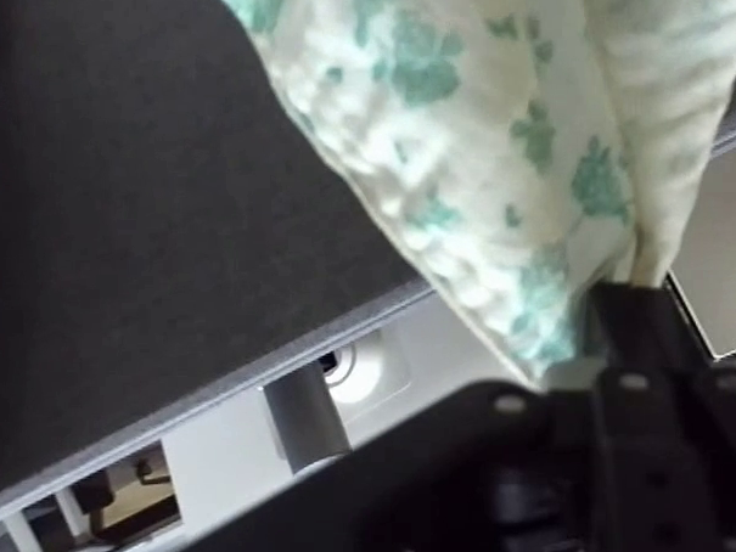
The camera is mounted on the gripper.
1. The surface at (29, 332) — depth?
About 62.5 cm.
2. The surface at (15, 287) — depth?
About 64.3 cm.
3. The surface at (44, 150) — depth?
About 67.4 cm.
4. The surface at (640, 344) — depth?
About 13.9 cm.
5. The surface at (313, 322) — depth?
About 55.2 cm.
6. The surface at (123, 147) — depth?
About 64.9 cm.
